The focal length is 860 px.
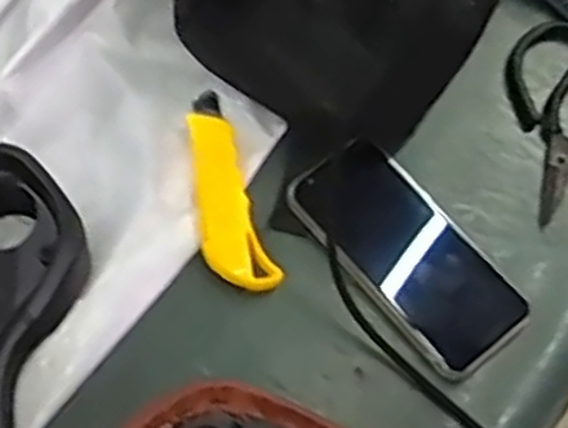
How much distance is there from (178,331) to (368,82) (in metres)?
0.209

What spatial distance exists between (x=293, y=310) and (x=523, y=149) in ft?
0.682

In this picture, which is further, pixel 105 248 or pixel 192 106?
pixel 192 106

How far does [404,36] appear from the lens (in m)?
0.586

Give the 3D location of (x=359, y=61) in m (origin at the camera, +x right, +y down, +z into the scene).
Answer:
(0.049, -0.102, 0.586)

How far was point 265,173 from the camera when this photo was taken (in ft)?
1.962

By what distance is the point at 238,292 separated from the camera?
55.8 cm

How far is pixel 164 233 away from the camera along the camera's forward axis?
55.4 centimetres

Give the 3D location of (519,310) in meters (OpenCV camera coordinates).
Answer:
(0.148, 0.061, 0.569)

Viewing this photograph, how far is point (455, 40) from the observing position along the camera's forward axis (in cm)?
58.6

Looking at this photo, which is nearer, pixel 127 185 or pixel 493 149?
pixel 127 185

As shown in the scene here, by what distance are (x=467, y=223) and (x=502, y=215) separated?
0.086ft

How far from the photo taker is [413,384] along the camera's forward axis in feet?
1.800

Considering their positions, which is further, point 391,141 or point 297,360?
point 391,141

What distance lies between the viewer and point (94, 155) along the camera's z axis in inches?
22.76

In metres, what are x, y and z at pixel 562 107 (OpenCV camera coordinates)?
(0.200, -0.077, 0.655)

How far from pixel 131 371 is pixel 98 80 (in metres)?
0.210

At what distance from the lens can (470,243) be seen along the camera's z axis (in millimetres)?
585

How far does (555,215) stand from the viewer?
2.015 ft

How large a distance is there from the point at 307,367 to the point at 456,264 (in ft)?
0.385

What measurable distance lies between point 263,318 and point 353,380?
0.067 meters
